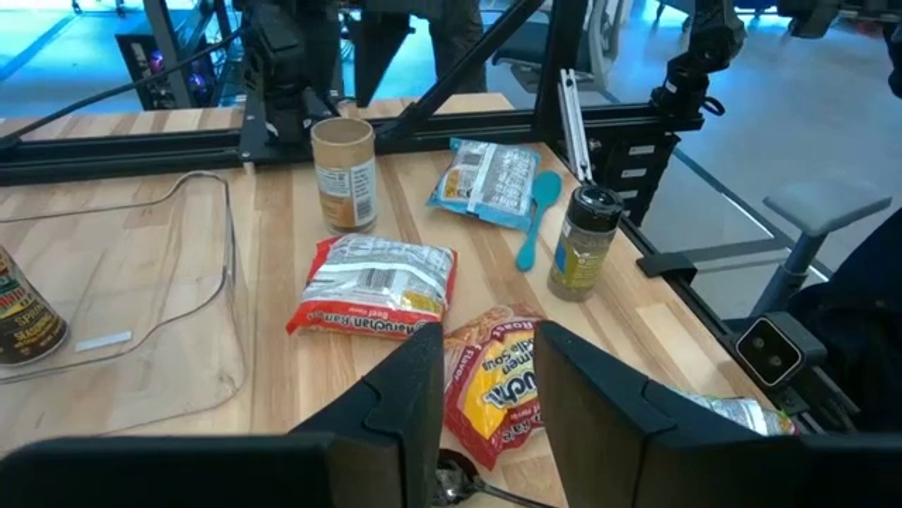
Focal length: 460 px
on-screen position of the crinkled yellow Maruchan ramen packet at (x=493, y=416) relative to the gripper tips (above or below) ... below
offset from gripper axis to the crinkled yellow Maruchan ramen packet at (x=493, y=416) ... 0.6 in right; 5.5 in down
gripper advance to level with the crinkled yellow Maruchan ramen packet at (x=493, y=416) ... 5.7 in
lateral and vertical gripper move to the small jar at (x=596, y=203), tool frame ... 4.2 in right; 1.2 in down
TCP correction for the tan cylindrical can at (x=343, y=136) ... 4.8 in left; 0.6 in up
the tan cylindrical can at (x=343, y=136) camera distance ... 17.8 in
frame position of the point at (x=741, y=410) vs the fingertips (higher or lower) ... lower
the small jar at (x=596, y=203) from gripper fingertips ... 11.7 in
